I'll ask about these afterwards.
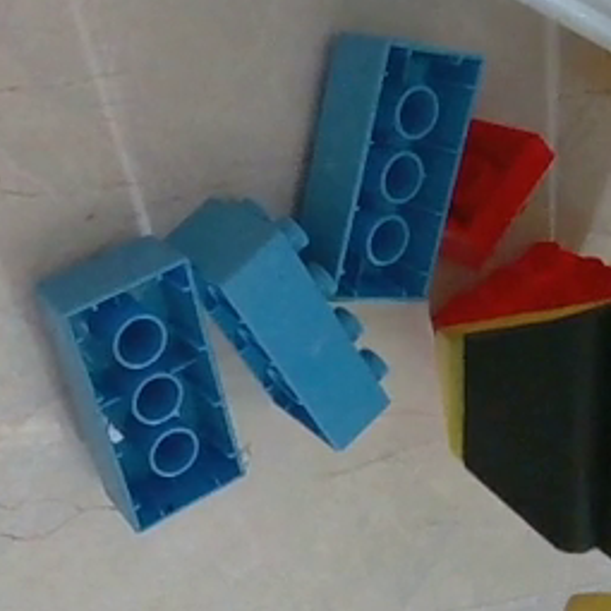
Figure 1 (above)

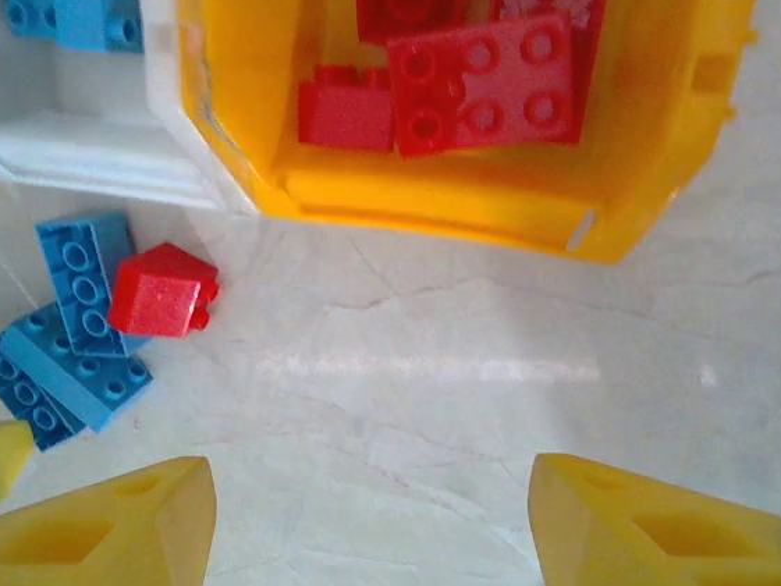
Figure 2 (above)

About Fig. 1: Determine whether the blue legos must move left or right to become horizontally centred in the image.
right
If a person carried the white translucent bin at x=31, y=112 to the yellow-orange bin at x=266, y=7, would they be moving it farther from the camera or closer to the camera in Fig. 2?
closer
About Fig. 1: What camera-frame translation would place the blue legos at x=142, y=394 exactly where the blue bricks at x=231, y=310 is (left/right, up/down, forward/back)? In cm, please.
2.0 to the right / 2.0 up / 0.5 back
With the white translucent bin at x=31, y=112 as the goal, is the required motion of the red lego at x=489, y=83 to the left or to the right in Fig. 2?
left
